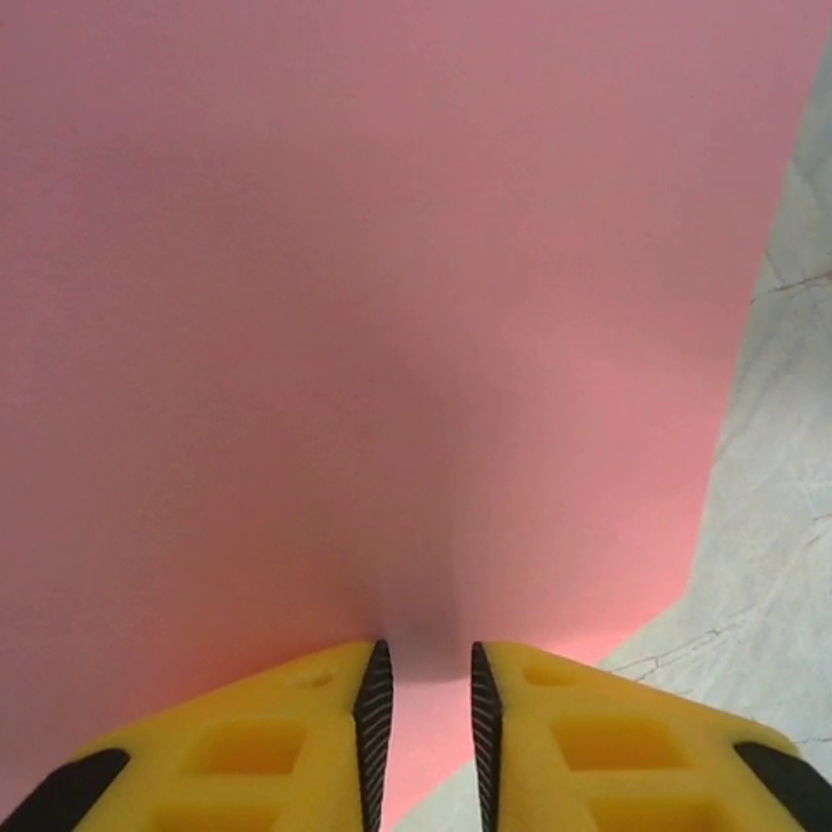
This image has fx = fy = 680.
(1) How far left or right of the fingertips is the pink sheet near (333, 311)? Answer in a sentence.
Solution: The side offset from the fingertips to the pink sheet near (333, 311) works out to 1.0 cm to the left.
